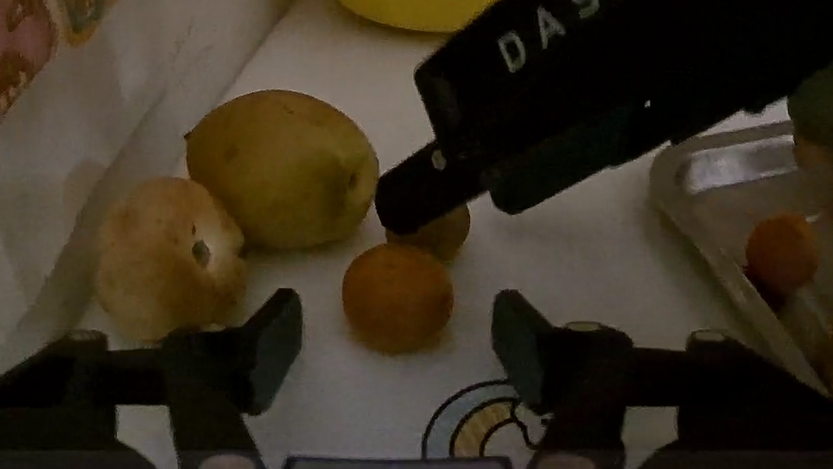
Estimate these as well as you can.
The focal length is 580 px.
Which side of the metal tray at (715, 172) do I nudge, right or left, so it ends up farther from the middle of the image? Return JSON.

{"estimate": "left"}

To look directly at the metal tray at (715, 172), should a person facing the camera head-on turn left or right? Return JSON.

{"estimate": "left"}

